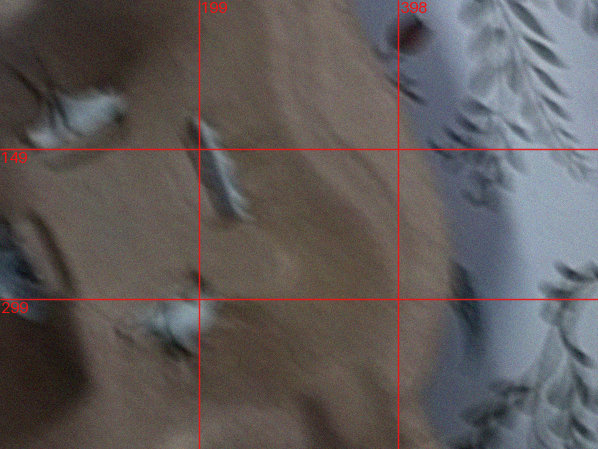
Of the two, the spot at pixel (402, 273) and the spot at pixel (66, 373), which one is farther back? The spot at pixel (66, 373)
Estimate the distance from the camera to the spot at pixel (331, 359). About 12.8 cm
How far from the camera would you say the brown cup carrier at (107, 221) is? About 15.3 cm
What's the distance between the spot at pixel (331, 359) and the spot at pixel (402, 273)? About 1.9 cm
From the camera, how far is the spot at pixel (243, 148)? About 14.6 cm
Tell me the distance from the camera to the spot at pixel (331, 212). About 13.1 cm
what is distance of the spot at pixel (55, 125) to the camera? About 15.1 cm
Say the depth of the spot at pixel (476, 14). About 16.7 cm
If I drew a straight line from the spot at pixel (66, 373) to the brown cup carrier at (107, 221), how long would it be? About 3.2 cm
